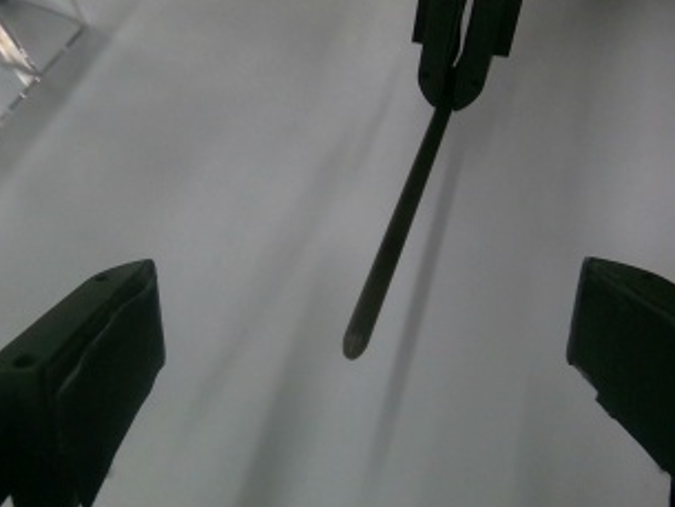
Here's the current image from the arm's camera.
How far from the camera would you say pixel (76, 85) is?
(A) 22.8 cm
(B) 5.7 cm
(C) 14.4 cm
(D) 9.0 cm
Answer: (A) 22.8 cm
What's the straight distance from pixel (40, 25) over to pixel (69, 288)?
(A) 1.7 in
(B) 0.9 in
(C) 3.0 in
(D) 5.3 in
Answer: (D) 5.3 in
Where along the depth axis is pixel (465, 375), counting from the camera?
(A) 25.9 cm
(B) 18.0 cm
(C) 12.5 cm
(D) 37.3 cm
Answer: (B) 18.0 cm
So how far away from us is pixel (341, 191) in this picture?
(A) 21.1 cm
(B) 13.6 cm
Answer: (A) 21.1 cm
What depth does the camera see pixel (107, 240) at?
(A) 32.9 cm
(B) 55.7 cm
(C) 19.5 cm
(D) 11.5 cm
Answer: (C) 19.5 cm
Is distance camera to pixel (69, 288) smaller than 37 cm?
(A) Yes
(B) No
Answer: (A) Yes
